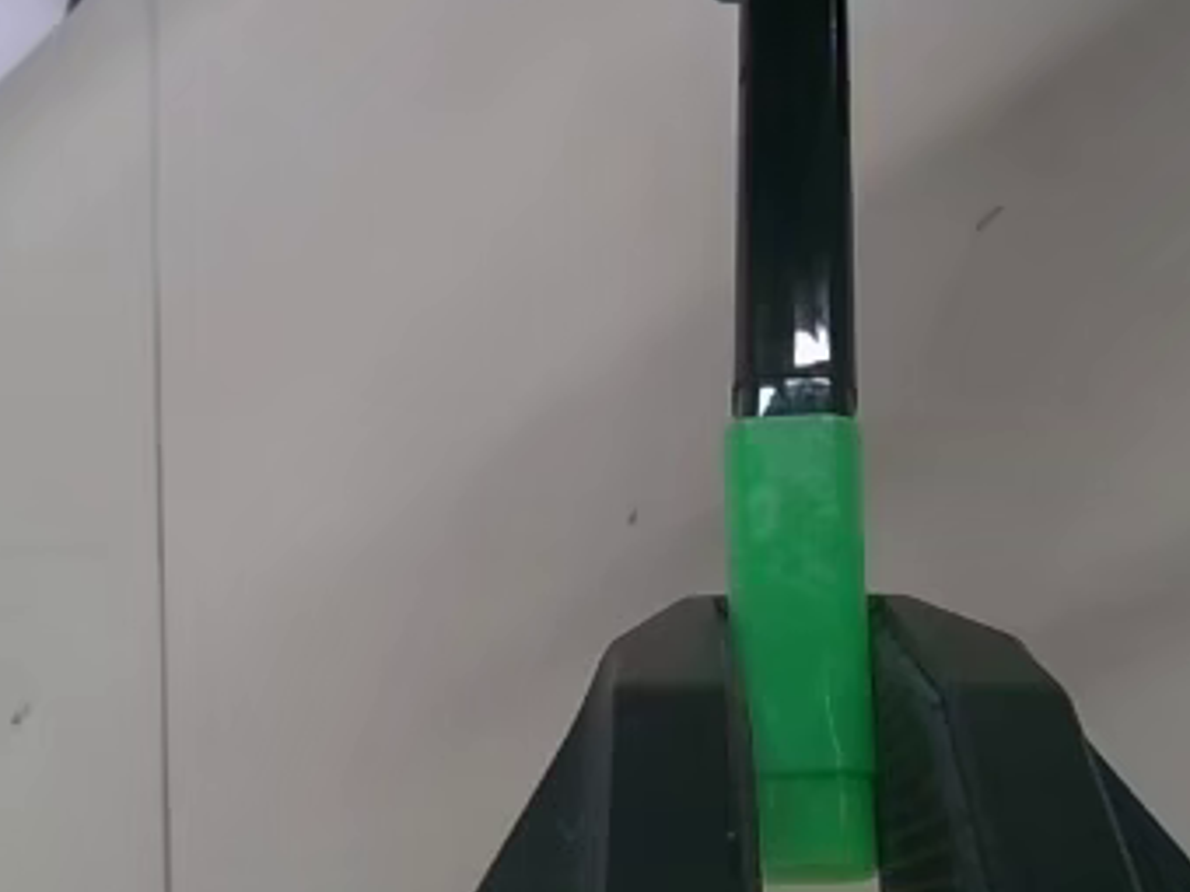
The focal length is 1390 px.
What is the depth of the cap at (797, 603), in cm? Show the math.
Real size ≈ 3.2 cm
Edges: (789, 418), (810, 883)
Size in the image = √((810 - 789)² + (883 - 418)²) = 465 px
Distance = focal length × real size / size in the image = 1390 × 3.2 / 465 = 9.6 cm
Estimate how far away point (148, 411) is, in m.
0.37
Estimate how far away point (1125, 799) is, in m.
0.07
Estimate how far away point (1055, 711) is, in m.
0.08
